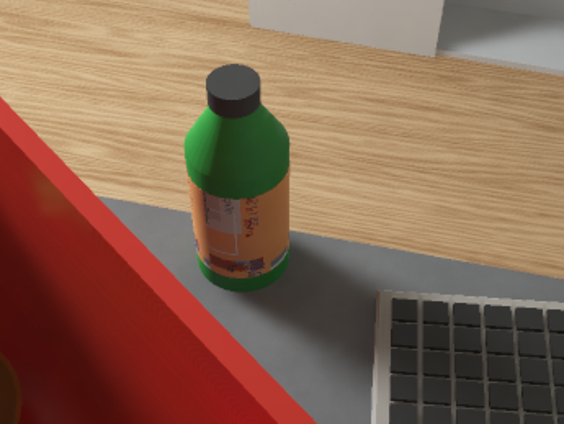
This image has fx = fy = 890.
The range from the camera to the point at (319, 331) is 562mm.
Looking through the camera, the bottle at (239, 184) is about 510mm away.
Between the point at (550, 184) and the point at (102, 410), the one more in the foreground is the point at (102, 410).
